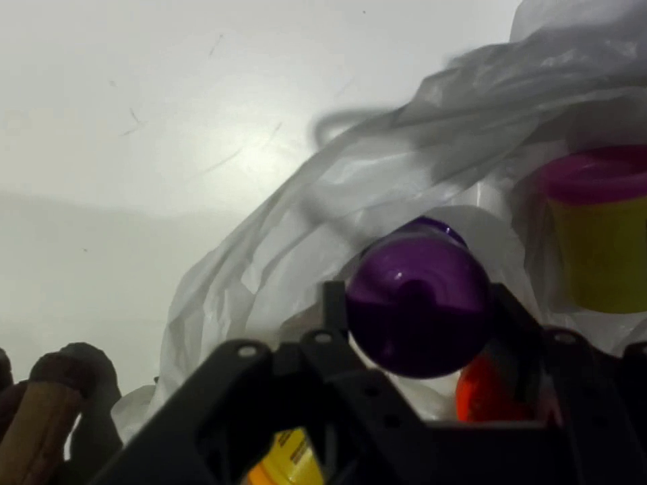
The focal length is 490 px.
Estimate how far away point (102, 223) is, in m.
0.248
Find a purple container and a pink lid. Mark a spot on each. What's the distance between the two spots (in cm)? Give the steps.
Purple container: at (414, 269), depth ≈ 15.4 cm
Pink lid: at (616, 186), depth ≈ 17.0 cm
Difference in the image plane ≈ 7.8 cm
Depth difference = 17.0 - 15.4 = 1.6 cm
Straight-line distance = √(difference in the image plane² + depth difference²) = √(7.8² + 1.6²) = 8.0 cm
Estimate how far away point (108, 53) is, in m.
0.230
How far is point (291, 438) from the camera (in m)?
0.216
